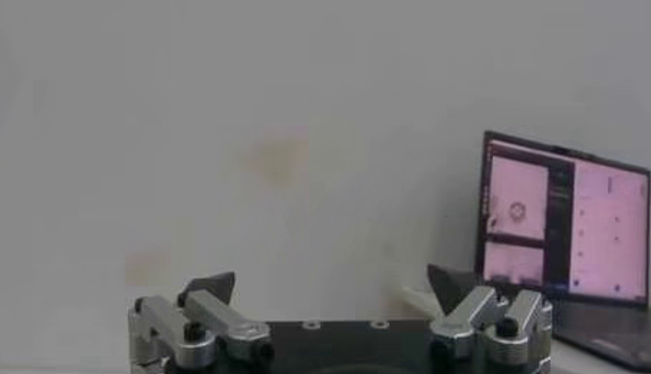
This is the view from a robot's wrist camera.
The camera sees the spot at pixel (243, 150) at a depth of 0.69 m.
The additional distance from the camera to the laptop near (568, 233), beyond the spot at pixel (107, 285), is 0.14 m.
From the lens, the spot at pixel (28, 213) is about 0.60 m away.
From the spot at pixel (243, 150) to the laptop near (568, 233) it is 0.53 m.
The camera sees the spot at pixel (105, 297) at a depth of 0.63 m.
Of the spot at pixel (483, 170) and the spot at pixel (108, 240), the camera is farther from the spot at pixel (483, 170).
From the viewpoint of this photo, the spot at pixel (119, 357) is 0.63 m away.
